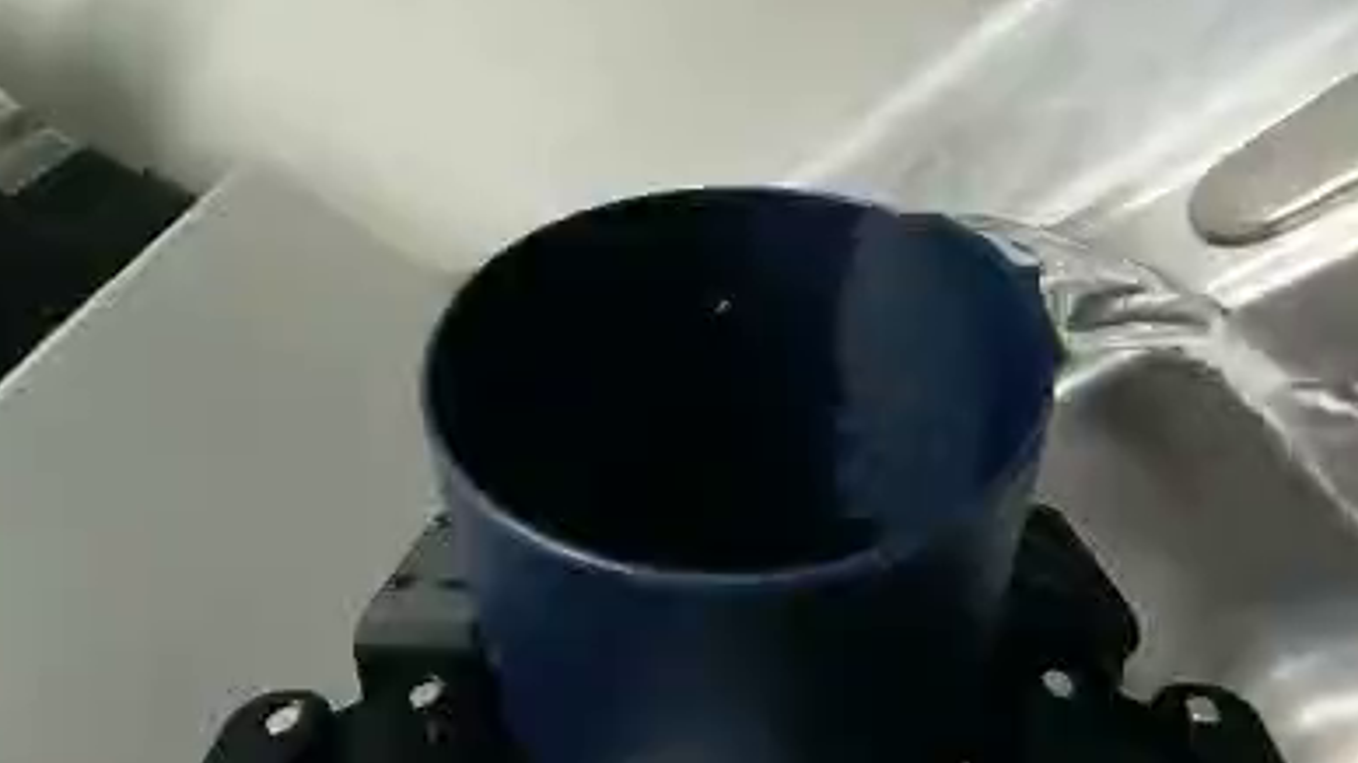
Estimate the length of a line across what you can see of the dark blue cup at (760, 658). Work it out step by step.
True span ~ 6.5 cm
Opposite edges: (475, 588), (975, 712)
Span in the image = sqrt((975 - 475)**2 + (712 - 588)**2) = 515 px
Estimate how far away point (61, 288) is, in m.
0.395
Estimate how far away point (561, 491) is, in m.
0.145
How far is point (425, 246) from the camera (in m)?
0.572
